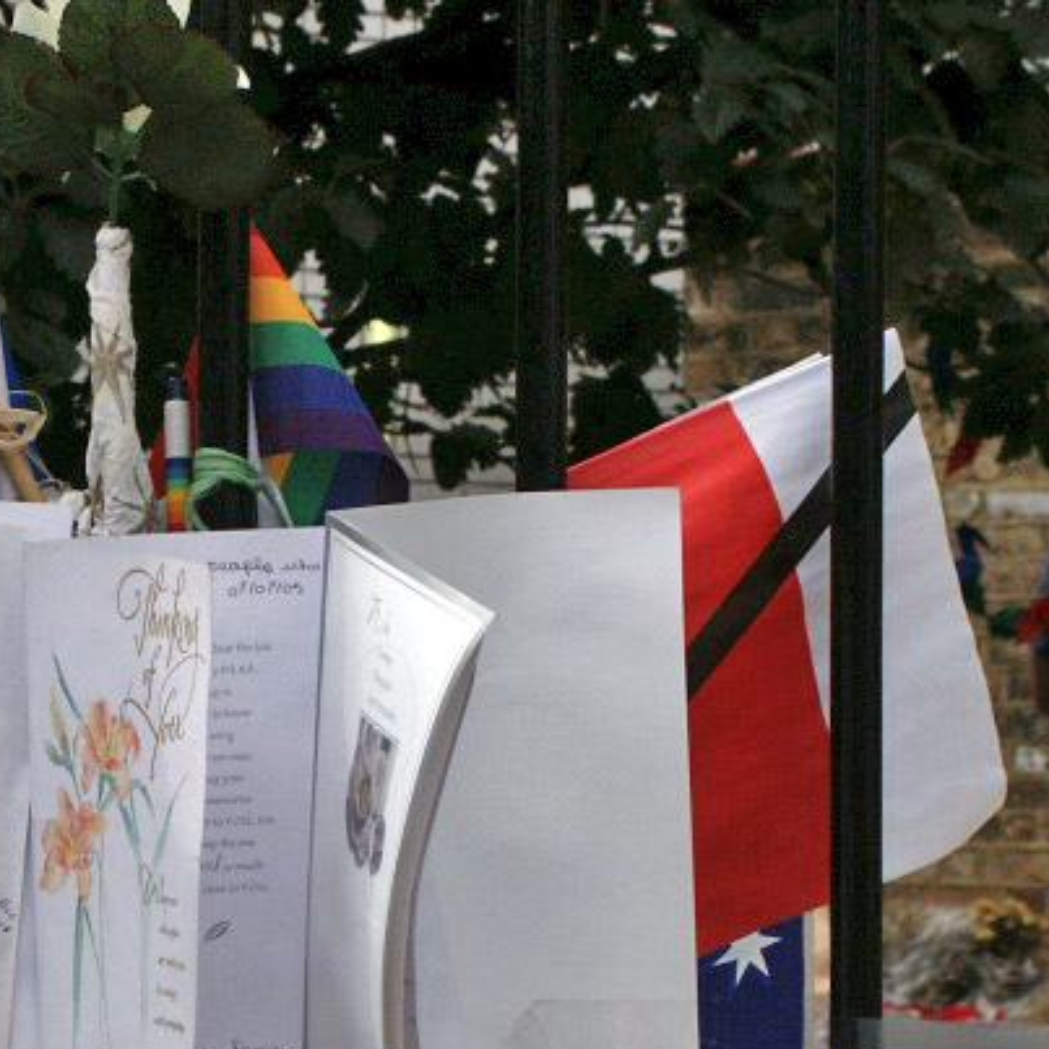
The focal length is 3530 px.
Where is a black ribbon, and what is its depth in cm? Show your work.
Pixel: (782, 555)
Opposite edges: (688, 696), (909, 383)
Size in pixels = √((909 - 688)² + (696 - 383)²) = 383 px
Physical size ≈ 14.6 cm
Depth = focal length · physical size / size in pixels = 3530 · 14.6 / 383 = 134.6 cm
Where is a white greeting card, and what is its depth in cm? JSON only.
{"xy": [373, 829], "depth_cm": 118.5}
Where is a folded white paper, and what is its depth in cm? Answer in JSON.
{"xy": [568, 792], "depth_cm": 125.2}
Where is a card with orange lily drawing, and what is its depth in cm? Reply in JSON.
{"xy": [115, 826], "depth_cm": 123.6}
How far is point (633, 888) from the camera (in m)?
1.250
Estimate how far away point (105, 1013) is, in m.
1.237
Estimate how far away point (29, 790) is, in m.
1.266
